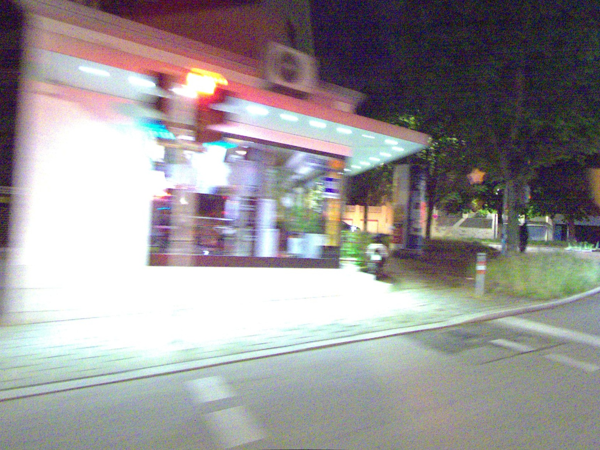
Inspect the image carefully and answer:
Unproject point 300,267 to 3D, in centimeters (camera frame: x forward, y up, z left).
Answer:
(706, -79, -1)

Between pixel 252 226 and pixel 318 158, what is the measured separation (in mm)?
1891

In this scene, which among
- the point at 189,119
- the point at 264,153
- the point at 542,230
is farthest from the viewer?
the point at 542,230

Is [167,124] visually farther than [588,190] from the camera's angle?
No

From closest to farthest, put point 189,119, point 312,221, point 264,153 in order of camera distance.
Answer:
1. point 189,119
2. point 264,153
3. point 312,221

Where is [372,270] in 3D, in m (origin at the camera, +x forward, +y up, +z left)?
(9.69, -1.16, -1.92)

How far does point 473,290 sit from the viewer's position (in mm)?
7819

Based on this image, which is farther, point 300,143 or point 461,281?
point 461,281

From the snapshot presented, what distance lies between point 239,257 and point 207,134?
2.47 metres

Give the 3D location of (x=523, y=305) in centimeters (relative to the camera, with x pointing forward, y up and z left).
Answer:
(698, -147, -425)

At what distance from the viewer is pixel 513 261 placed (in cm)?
997

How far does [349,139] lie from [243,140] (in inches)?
83.3

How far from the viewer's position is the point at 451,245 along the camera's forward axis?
65.3ft

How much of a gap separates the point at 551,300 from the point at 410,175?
29.8 feet

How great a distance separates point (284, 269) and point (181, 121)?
3.44 metres

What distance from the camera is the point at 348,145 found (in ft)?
25.4

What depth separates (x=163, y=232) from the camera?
7.24 meters

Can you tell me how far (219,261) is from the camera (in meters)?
6.29

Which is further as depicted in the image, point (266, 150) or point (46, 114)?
point (266, 150)

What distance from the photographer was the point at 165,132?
4.34 metres

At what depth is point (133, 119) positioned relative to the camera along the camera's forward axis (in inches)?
221

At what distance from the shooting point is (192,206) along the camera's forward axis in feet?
21.9

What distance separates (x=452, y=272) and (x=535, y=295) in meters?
3.55
